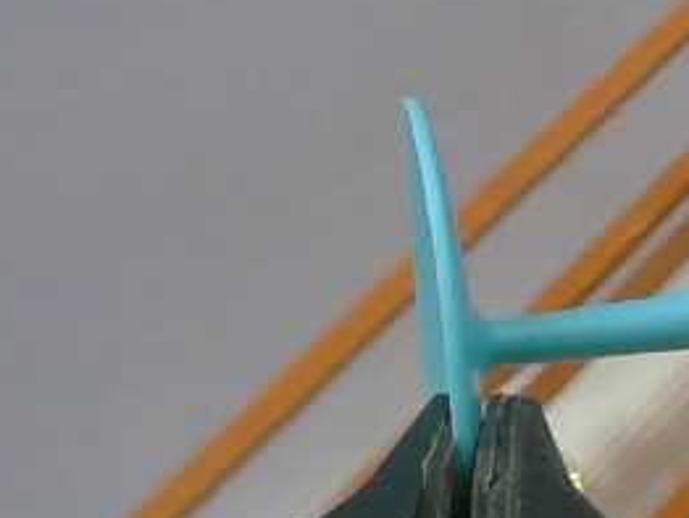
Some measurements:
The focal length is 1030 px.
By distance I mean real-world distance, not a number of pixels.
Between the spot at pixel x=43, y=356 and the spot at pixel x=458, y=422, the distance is 23.9 inches.
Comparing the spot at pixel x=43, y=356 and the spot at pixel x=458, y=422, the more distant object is the spot at pixel x=43, y=356.
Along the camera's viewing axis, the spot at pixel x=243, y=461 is 19.8 inches out.
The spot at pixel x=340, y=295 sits 29.4 inches from the camera.
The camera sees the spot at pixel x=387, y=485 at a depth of 4.2 inches.
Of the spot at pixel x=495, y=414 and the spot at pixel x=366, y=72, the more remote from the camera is the spot at pixel x=366, y=72.
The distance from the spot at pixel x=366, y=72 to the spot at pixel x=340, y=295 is 6.6 inches.
